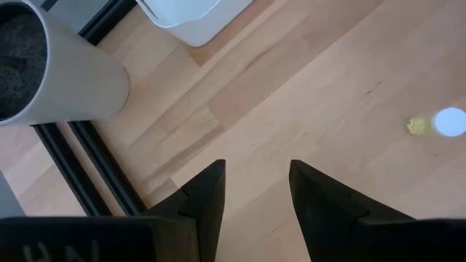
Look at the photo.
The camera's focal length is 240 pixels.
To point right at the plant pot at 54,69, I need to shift 185 millimeters left and 37 millimeters up.
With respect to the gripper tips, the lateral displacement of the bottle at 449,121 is 186 millimeters right.
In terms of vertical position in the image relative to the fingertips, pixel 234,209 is further down.
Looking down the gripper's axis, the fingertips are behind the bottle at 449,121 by 109 millimeters.
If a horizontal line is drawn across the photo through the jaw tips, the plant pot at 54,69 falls above it.
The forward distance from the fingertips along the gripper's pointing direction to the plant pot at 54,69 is 136 millimeters.
